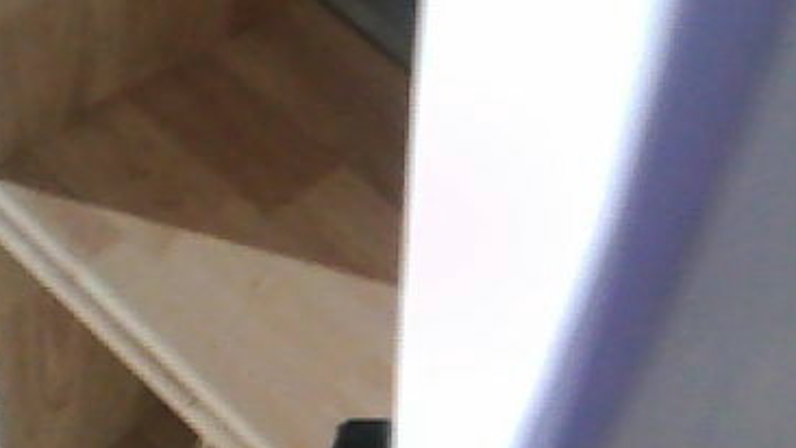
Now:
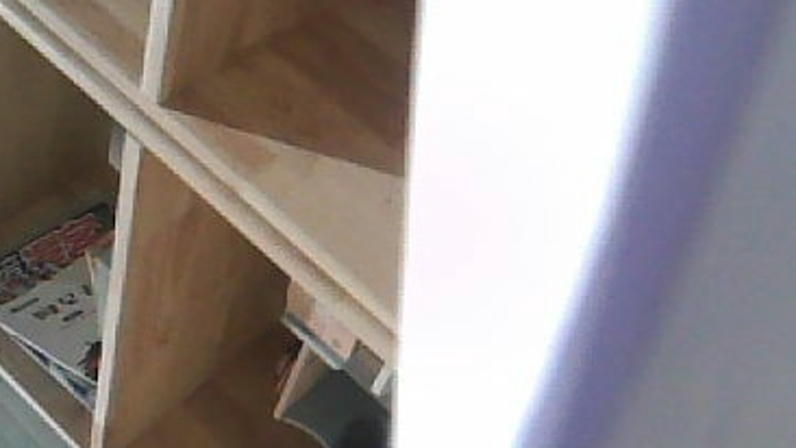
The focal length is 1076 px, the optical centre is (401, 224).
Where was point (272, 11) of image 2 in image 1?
[125, 61]
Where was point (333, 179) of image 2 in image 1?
[191, 259]
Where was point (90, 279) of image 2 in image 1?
hidden
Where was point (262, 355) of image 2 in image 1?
hidden
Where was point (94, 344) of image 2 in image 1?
out of view
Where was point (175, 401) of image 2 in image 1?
out of view
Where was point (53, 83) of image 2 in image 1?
out of view
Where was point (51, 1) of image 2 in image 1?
out of view
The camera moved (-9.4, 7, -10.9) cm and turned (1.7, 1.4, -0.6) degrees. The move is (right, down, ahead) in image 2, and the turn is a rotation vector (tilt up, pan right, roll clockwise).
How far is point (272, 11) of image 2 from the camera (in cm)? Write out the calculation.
In image 1: (125, 61)
Lens distortion: small
Corrected for the turn = (125, 61) rotated by (-1.7, -1.4, 0.6) degrees = (100, 90)
Parallax in x = 100 − 272 = -172 px
Pixels from centre = 100 − 401 = -301 px
Depth = (focal length × move right − pixels from centre × move ahead) / parallax = (1076 × (-9.4) − (-301) × (-10.9)) / (-172) = (-10114.4 − 3280.9) / (-172) = -13395.3 / (-172) = 77.9 cm
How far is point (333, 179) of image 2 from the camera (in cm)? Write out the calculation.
In image 1: (191, 259)
Lens distortion: small
Corrected for the turn = (191, 259) rotated by (-1.7, -1.4, 0.6) degrees = (163, 289)
Parallax in x = 163 − 333 = -170 px
Pixels from centre = 163 − 401 = -238 px
Depth = (focal length × move right − pixels from centre × move ahead) / parallax = (1076 × (-9.4) − (-238) × (-10.9)) / (-170) = (-10114.4 − 2594.2) / (-170) = -12708.6 / (-170) = 74.8 cm
